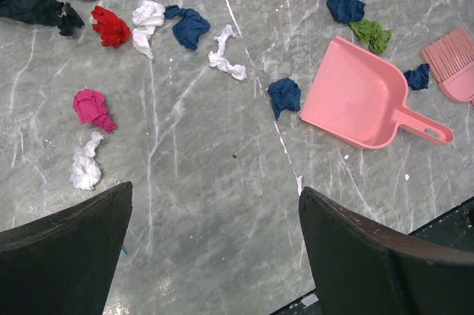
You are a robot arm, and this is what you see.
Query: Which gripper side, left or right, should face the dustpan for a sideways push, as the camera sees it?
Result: right
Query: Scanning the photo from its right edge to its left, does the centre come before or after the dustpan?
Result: after
